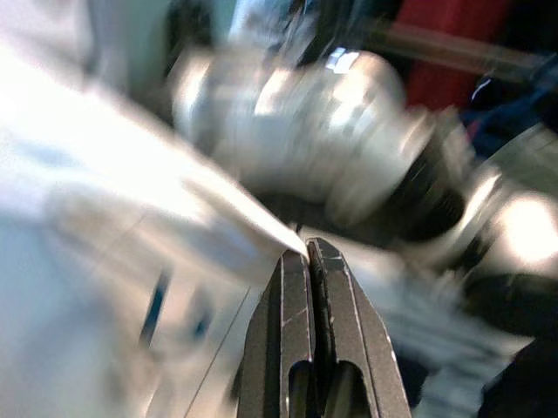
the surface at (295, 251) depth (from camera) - 3.4 in
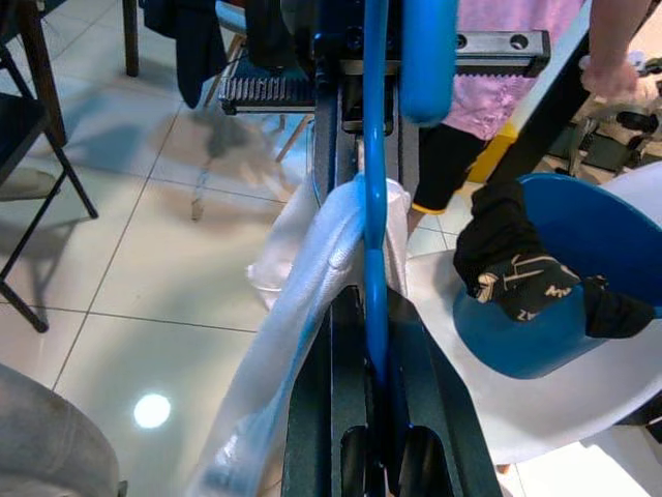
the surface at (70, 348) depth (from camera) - 37.4 in
